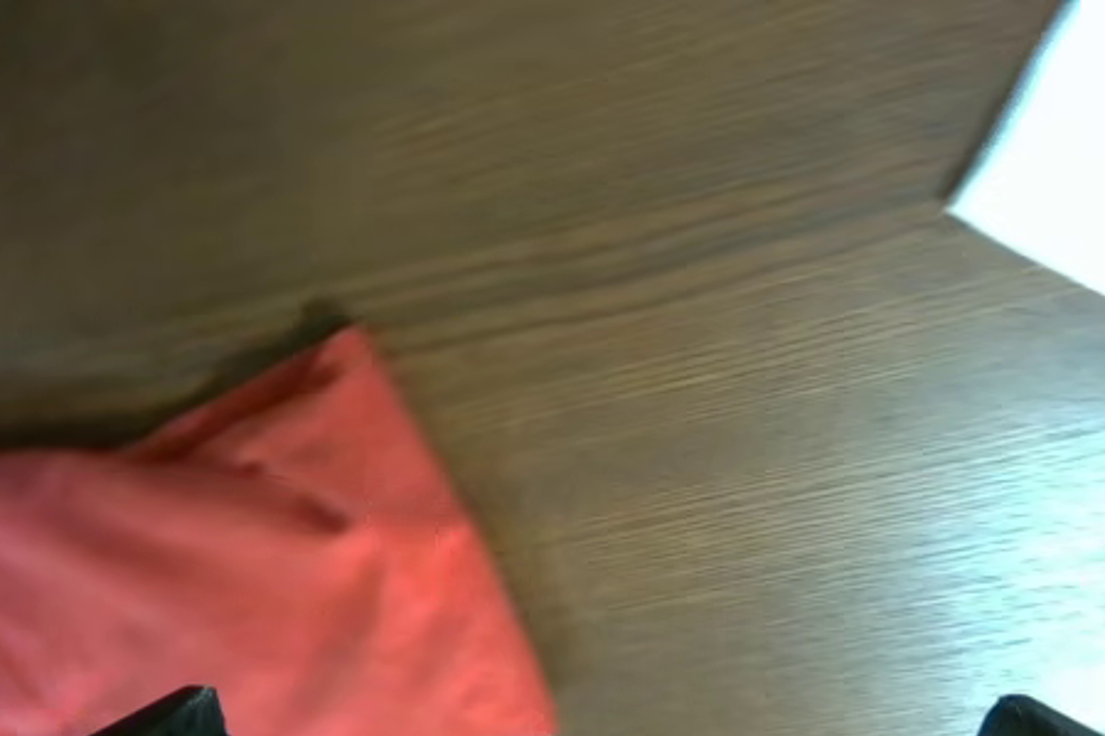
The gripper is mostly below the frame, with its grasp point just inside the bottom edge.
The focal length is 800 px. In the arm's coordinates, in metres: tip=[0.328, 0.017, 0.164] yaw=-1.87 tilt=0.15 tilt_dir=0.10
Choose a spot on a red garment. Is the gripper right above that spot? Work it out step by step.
Red garment: pixel (244, 557)
Going straight down, the gripper lands at: (635, 396)
Offset right in the image ≈ -0.131 m
Offset up in the image ≈ -0.055 m
Image right, in the arm's axes = (cos(yaw), sin(yaw)) = (cos(-1.87), sin(-1.87)) = (-0.295, -0.956)
Image up, in the arm's axes = (-sin(yaw), cos(yaw)) = (0.956, -0.295)
Move = offset right × image right + offset up × image up = -0.131 × (-0.295, -0.956) + (-0.055) × (0.956, -0.295) = (-0.014, 0.141) m
Target = tip + move = (0.328, 0.017) + (-0.014, 0.141) = (0.314, 0.158) m
Length of the move = √((-0.014)² + 0.141²) = 0.142 m
Lined up (within 0.02 m)? 0.142 ≥ 0.02, so no
